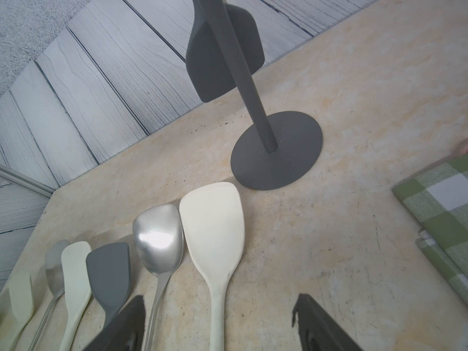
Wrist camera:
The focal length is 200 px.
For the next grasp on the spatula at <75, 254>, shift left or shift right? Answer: left
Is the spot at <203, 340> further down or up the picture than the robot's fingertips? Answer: down
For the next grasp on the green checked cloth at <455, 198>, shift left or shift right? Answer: right
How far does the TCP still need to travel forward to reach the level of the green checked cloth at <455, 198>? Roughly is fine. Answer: 8 centimetres
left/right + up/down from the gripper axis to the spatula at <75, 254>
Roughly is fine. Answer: left: 26 centimetres, down: 17 centimetres
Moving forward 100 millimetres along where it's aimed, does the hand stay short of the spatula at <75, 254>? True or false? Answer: true
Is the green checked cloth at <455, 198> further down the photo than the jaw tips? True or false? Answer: false
